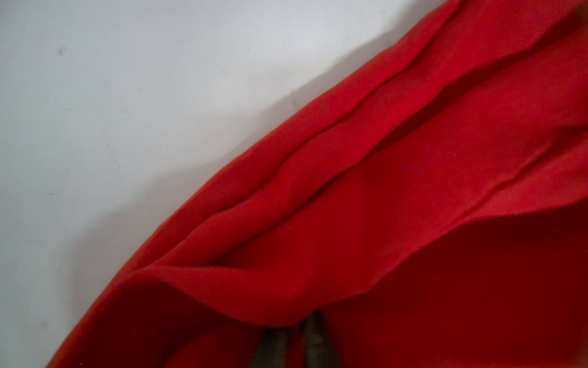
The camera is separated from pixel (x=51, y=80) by 110mm.
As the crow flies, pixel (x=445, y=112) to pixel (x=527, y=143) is 29mm.
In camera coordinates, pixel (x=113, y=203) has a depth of 108mm.
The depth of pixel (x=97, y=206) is 109mm.
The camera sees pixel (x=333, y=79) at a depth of 101mm.
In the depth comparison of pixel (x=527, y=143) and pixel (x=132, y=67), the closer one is pixel (x=527, y=143).
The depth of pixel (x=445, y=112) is 84mm.
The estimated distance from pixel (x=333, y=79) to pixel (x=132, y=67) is 105mm.
